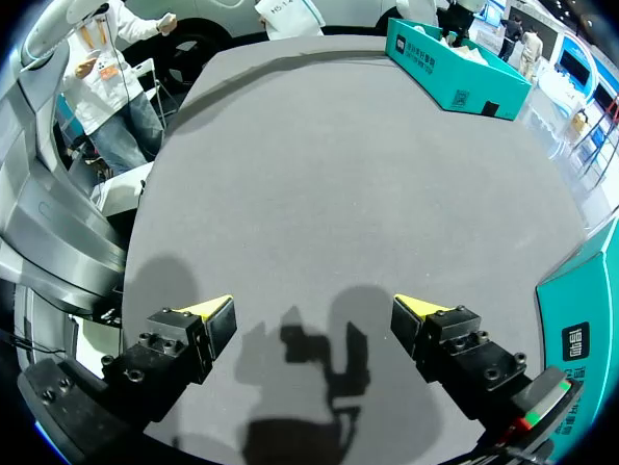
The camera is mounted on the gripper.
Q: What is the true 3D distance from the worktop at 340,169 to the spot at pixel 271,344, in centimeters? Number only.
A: 24.3
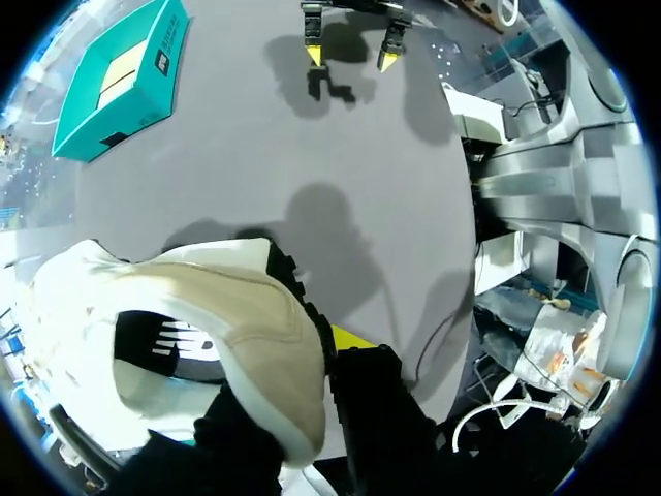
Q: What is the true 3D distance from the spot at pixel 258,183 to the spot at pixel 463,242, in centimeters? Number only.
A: 44.0
